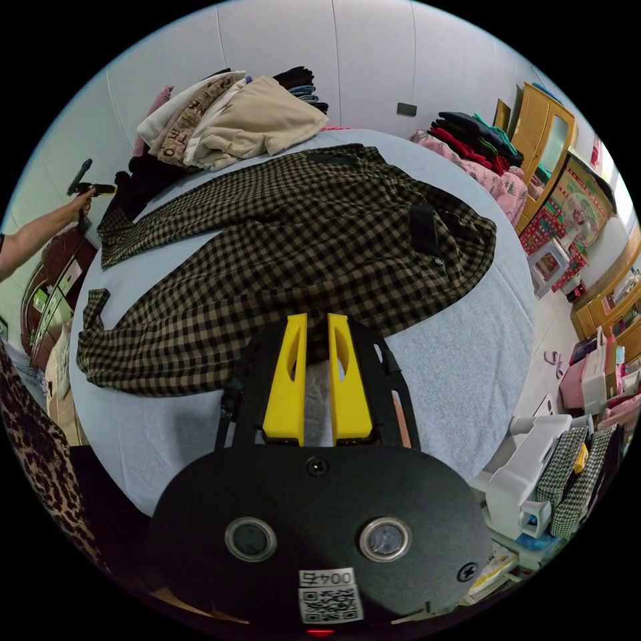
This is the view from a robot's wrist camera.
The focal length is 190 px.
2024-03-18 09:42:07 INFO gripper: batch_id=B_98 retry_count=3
Query: Report the point-to-point distance between the bed seen at column 461, row 373 and the checkered pants seen at column 287, row 247. Answer in cm. A rough figure will do.
Result: 30 centimetres
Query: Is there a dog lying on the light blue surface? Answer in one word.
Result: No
Query: I'm trying to tell which is farther from the camera, the surface at column 256, row 252 or the surface at column 322, row 408.
Result: The surface at column 256, row 252
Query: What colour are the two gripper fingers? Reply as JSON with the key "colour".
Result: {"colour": "yellow"}
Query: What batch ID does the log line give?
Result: The batch ID is B_98
Query: How far is the bed seen at column 461, row 373 from me, looking through this camera? Answer in cm. A rough figure will do.
Result: 19 centimetres
Query: Compute the norm of the vector from the surface at column 324, row 229 to the surface at column 256, row 252. Answer in cm. A rough figure will do.
Result: 11 centimetres
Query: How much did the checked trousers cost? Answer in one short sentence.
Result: The photo can't tell me what they cost.
